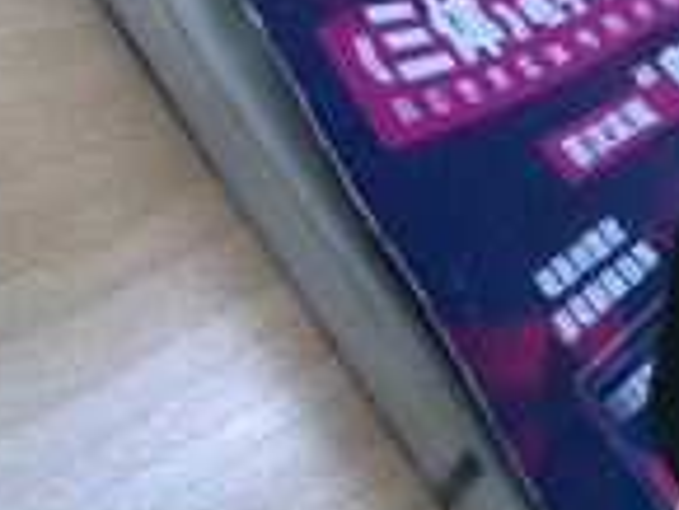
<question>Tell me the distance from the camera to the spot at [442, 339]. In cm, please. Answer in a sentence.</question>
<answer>The camera sees the spot at [442, 339] at a depth of 14.0 cm.</answer>
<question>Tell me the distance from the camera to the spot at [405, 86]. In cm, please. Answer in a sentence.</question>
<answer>The camera sees the spot at [405, 86] at a depth of 16.9 cm.</answer>
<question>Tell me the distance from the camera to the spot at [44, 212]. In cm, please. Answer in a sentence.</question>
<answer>The camera sees the spot at [44, 212] at a depth of 15.4 cm.</answer>
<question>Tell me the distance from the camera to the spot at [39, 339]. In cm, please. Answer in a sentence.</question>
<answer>The camera sees the spot at [39, 339] at a depth of 14.2 cm.</answer>
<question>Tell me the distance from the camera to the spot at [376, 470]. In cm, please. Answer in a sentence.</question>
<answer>The camera sees the spot at [376, 470] at a depth of 14.7 cm.</answer>
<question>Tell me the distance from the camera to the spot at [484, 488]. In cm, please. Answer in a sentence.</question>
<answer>The camera sees the spot at [484, 488] at a depth of 13.9 cm.</answer>
